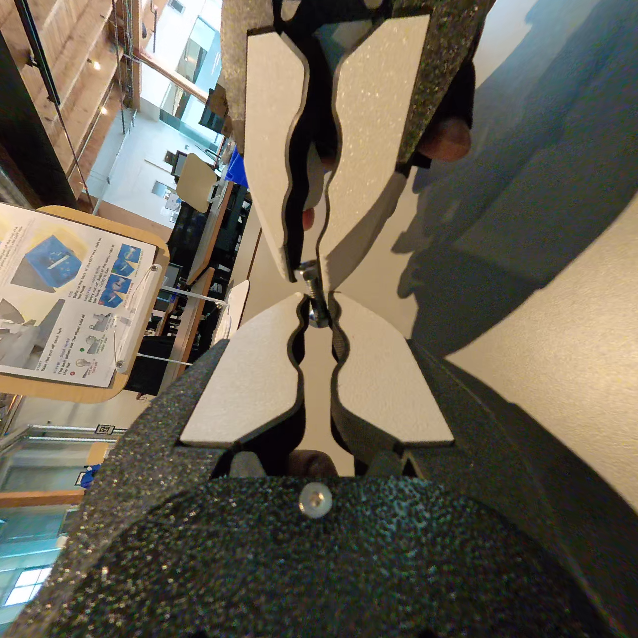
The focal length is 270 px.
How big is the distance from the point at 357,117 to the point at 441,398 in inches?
3.74

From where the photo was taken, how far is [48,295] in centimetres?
47.2

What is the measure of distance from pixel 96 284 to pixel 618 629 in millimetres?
673

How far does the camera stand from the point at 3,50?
202.1 centimetres

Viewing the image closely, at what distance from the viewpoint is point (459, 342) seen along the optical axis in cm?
14.5

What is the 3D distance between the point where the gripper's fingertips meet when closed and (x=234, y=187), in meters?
2.131

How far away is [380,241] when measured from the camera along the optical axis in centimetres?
22.5

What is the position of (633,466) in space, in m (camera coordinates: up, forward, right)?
(-0.047, 0.086, 0.101)

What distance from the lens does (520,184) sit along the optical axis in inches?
5.59

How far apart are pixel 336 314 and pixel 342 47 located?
0.338 ft

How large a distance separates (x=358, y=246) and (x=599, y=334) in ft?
0.318

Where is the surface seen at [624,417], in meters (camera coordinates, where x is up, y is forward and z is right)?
(-0.033, 0.090, 0.103)

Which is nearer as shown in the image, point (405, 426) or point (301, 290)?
point (405, 426)

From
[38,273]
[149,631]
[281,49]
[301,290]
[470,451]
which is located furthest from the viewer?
[38,273]

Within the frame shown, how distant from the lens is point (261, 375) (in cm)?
8.1

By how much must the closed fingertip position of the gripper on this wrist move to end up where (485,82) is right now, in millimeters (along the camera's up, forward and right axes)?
(151, 38, 113)

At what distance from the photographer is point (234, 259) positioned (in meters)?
2.332

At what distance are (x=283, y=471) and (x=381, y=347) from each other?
0.209 feet

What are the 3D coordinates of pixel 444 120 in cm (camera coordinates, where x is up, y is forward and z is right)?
(7.2, 9.7, 4.5)

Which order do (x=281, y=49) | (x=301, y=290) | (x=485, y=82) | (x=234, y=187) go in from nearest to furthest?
(x=281, y=49)
(x=485, y=82)
(x=301, y=290)
(x=234, y=187)

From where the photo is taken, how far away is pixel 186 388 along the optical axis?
0.251ft

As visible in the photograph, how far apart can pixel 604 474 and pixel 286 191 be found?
15.2 centimetres

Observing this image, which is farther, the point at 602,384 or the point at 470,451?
the point at 602,384

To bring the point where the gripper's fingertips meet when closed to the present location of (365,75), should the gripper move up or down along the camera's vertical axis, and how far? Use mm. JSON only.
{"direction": "up", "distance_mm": 70}

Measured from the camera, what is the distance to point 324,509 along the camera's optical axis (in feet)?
0.169

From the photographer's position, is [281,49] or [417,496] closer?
[417,496]

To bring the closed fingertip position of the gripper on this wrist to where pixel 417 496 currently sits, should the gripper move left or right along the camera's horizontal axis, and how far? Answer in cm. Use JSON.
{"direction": "right", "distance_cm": 1.9}
